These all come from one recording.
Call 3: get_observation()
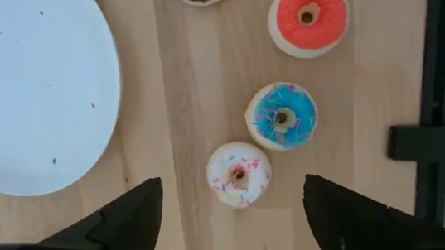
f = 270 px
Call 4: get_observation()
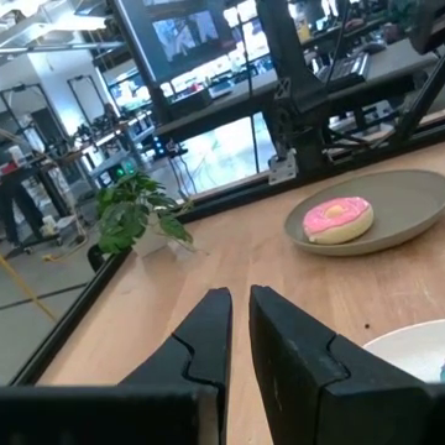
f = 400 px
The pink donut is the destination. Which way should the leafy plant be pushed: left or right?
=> right
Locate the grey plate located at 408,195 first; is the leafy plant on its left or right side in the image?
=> left
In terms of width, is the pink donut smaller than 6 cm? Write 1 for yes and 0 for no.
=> 0
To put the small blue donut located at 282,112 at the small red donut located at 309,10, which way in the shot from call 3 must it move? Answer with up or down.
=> up
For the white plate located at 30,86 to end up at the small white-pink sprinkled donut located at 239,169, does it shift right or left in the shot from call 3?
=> right
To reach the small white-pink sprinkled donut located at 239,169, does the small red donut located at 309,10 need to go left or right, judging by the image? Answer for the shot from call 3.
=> left
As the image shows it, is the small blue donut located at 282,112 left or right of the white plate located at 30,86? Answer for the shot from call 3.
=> right
